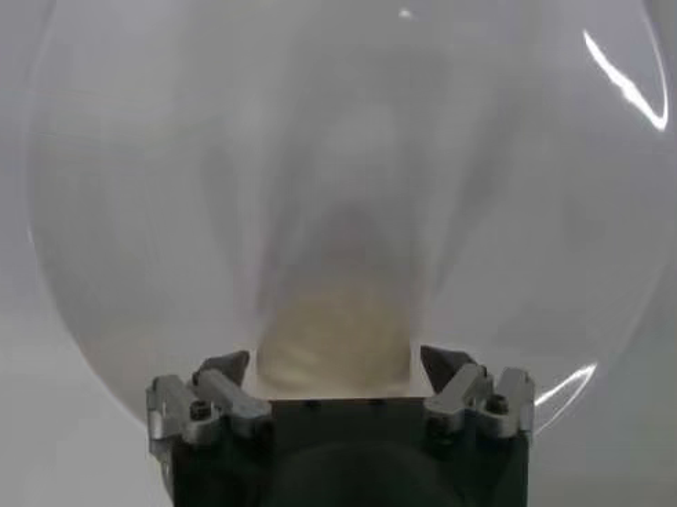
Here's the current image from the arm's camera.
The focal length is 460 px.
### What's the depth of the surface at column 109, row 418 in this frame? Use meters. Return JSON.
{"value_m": 0.242}

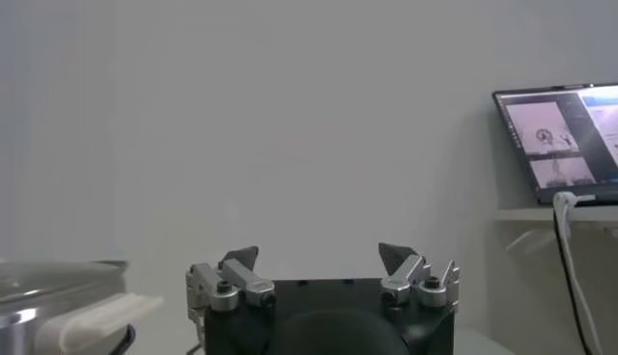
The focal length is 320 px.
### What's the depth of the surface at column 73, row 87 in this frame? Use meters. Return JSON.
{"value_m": 0.626}

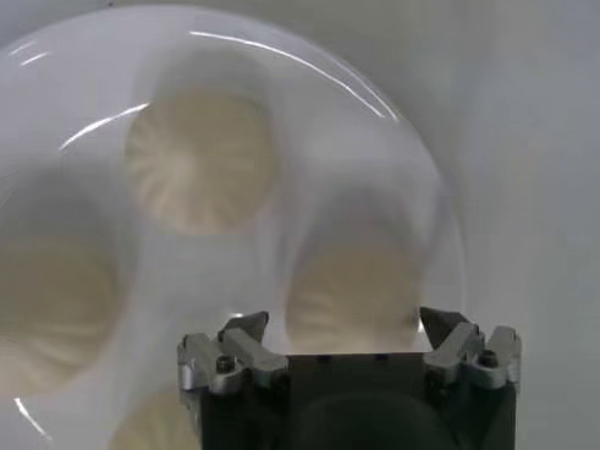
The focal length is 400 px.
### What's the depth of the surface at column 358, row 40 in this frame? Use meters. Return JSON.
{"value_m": 0.254}

